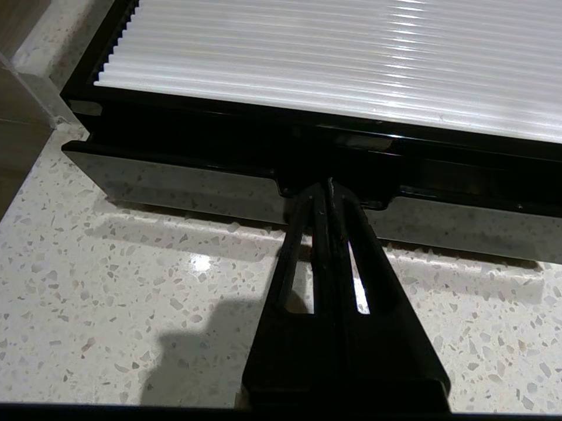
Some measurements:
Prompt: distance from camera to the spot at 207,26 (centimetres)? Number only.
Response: 15.9

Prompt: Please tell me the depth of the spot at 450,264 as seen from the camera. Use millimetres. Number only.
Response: 178

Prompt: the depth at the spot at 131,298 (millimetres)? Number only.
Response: 177

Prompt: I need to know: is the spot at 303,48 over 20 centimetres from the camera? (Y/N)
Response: N

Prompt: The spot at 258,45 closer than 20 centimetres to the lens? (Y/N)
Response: Y

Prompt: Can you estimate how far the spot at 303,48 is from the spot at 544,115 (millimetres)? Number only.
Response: 92

